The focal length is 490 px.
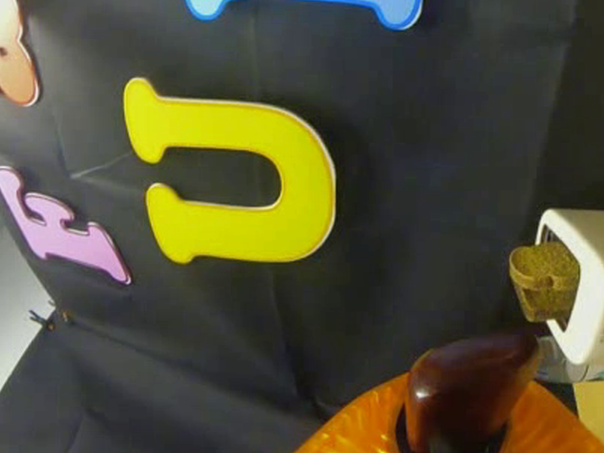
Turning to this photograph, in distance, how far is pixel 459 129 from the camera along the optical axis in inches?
21.32

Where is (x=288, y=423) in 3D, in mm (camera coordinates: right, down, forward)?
(-59, 496, 998)

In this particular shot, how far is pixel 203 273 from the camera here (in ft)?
2.732

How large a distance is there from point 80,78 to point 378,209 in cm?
53.5

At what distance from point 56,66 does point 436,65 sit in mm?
627

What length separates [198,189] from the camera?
744mm

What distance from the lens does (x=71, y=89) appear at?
2.355 ft

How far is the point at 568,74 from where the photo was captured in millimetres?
443

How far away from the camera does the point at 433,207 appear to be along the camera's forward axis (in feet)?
2.060

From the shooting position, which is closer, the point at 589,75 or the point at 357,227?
the point at 589,75

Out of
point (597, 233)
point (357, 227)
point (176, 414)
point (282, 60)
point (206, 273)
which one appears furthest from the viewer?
point (176, 414)

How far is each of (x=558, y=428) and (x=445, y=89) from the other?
49.1 centimetres

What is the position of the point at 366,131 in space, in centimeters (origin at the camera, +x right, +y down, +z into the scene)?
(7.9, -13.5, 58.8)

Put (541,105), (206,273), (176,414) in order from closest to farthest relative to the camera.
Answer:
(541,105) < (206,273) < (176,414)

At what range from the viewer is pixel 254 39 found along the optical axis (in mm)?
556

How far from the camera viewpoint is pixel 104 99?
70.3 cm

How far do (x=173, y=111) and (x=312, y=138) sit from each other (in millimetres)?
218

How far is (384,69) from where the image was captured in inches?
20.64

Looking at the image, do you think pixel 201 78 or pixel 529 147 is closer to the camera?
pixel 529 147

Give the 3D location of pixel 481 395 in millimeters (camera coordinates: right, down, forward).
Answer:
(34, 40, 88)

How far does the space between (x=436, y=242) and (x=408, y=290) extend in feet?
0.374

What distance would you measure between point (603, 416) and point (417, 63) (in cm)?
65.7

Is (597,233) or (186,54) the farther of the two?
(186,54)
